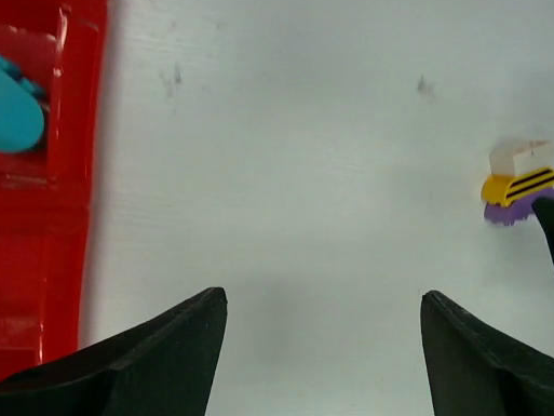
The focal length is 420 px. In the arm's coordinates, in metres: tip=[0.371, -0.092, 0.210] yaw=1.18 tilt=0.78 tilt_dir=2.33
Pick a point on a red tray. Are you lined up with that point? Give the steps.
Red tray: at (51, 26)
Spot straight below the gripper: (237, 229)
Offset right in the image ≈ -0.106 m
Offset up in the image ≈ 0.128 m
Image right, in the arm's axes = (cos(yaw), sin(yaw)) = (cos(1.18), sin(1.18)) = (0.381, 0.925)
Image up, in the arm's axes = (-sin(yaw), cos(yaw)) = (-0.925, 0.381)
Move = offset right * image right + offset up * image up = -0.106 * (0.381, 0.925) + 0.128 * (-0.925, 0.381) = (-0.159, -0.049) m
Goal = tip + move = (0.371, -0.092) + (-0.159, -0.049) = (0.212, -0.141) m
Length of the move = sqrt((-0.159)^2 + (-0.049)^2) = 0.166 m
Lined up (within 0.02 m)? 0.166 >= 0.02, so no
